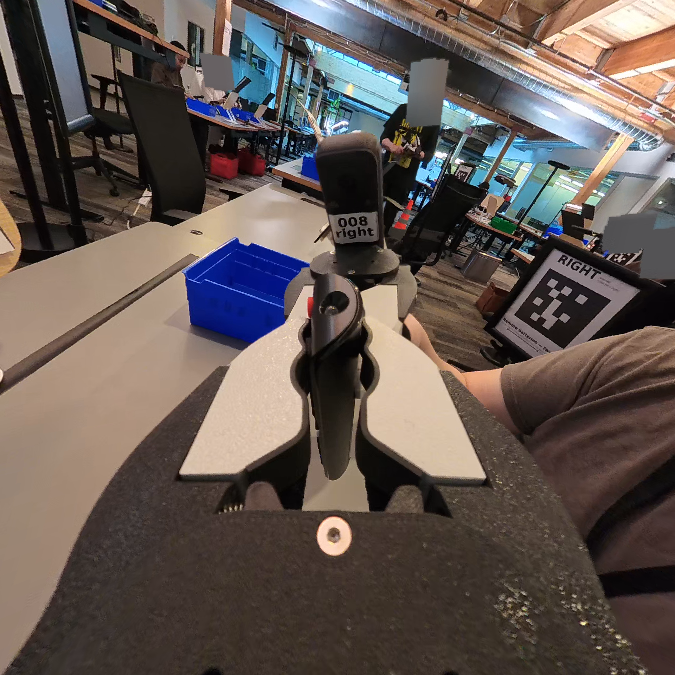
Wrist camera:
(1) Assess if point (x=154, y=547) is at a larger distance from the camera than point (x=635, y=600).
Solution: nope
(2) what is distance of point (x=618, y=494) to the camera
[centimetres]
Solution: The camera's distance to point (x=618, y=494) comes out to 27.6 centimeters.
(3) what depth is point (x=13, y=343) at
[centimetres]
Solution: Point (x=13, y=343) appears at a camera distance of 36.2 centimeters.
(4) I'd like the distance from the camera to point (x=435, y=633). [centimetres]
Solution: Point (x=435, y=633) appears at a camera distance of 4.0 centimeters.
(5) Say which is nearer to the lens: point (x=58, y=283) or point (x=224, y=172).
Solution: Weighing point (x=58, y=283) against point (x=224, y=172) for camera distance, the nearer is point (x=58, y=283).
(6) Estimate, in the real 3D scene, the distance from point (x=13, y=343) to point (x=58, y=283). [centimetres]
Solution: The direct distance between point (x=13, y=343) and point (x=58, y=283) works out to 15.2 centimeters.
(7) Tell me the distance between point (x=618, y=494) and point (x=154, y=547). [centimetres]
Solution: The estimated distance from point (x=154, y=547) to point (x=618, y=494) is 39.8 centimeters.
